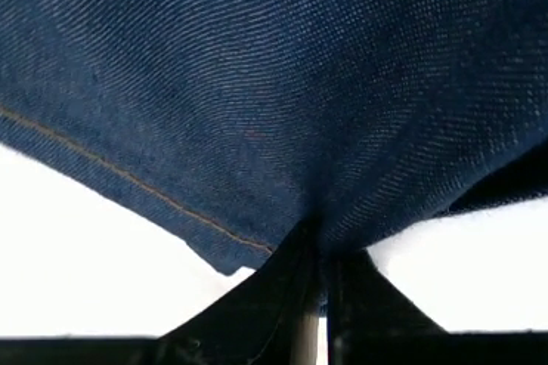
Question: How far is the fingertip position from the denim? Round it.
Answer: 7 centimeters

